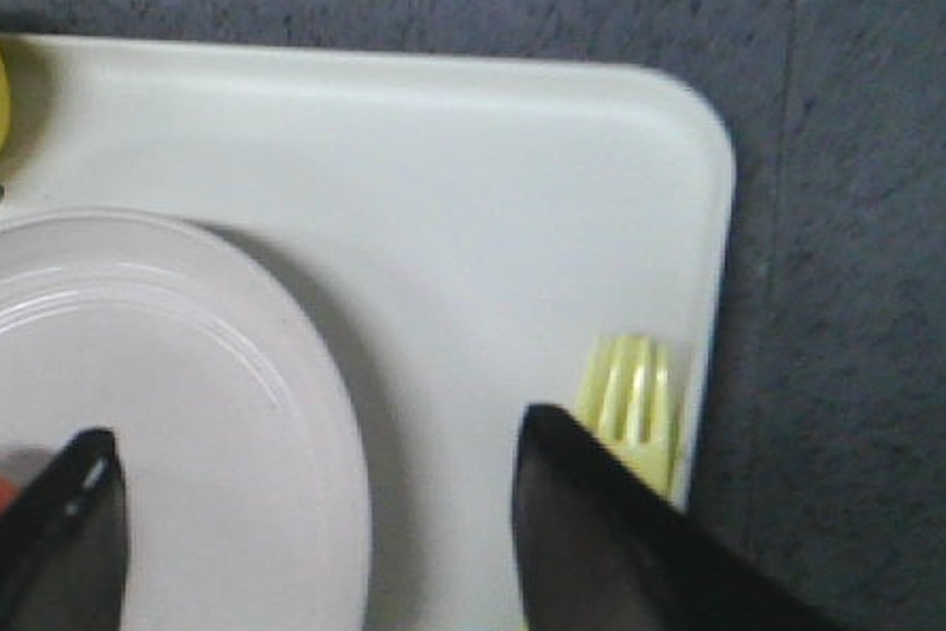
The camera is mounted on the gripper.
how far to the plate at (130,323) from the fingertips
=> About 7.9 in.
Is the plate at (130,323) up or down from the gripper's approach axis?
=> Down.
